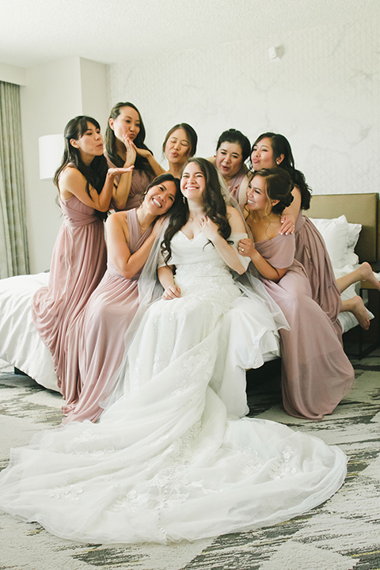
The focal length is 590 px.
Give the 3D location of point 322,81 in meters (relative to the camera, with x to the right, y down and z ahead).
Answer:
(1.10, -1.68, 4.91)

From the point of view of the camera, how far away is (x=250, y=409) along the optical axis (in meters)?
3.07

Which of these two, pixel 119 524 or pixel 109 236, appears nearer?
pixel 119 524

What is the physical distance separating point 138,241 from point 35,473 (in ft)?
4.37

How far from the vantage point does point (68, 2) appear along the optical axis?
4.23 metres

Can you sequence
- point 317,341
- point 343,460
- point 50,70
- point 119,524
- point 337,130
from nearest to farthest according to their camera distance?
point 119,524
point 343,460
point 317,341
point 337,130
point 50,70

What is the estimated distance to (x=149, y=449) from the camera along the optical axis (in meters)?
2.24

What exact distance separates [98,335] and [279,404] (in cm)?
104

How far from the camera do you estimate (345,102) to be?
483 centimetres

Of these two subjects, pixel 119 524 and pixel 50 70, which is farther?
pixel 50 70

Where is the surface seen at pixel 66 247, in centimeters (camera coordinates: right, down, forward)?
(-69, -21, 332)

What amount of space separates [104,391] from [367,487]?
1.25 m

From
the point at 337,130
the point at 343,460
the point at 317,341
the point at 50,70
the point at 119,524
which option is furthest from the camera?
the point at 50,70

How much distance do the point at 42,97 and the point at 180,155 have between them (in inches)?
124

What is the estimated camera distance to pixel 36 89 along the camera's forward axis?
595 cm

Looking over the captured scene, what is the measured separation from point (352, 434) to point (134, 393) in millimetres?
979

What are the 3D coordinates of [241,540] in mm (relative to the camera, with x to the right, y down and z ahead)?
(152, 759, 1768)

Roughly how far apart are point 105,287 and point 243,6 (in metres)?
2.59

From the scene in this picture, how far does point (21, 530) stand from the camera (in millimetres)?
1858

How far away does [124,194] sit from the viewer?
10.8ft

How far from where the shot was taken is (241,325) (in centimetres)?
271

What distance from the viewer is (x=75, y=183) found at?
10.5 ft
